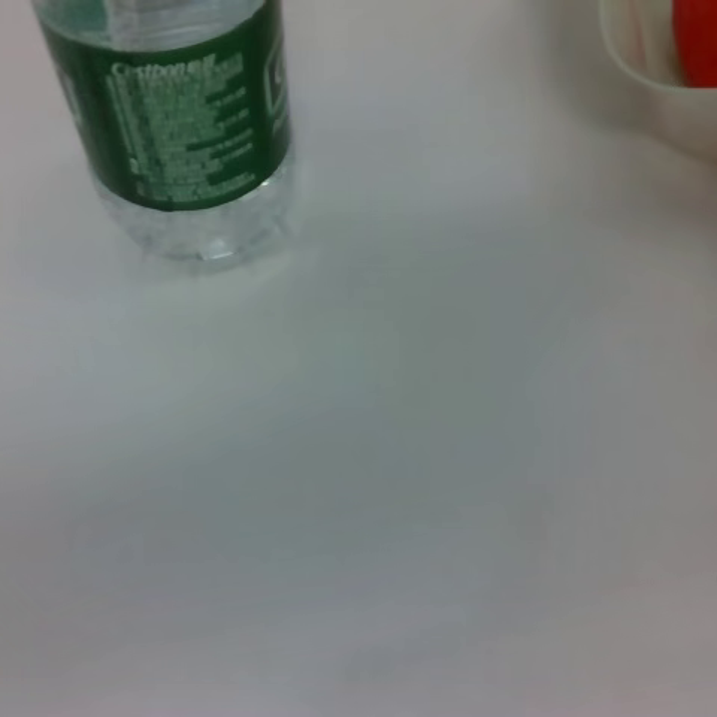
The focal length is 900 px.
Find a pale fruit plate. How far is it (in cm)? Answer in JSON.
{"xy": [693, 109], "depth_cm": 24.3}
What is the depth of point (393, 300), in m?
0.262
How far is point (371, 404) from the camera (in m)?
0.244
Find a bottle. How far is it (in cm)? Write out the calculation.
Position in the image: (174, 135)
Endpoints: (81, 138), (288, 122)
Apparent size = sqrt((288 - 81)^2 + (138 - 122)^2) = 208 px
Physical size: about 5.4 cm
Depth = focal length * physical size / apparent size = 900 * 5.4 / 208 = 23.4 cm
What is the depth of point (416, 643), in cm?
21.1
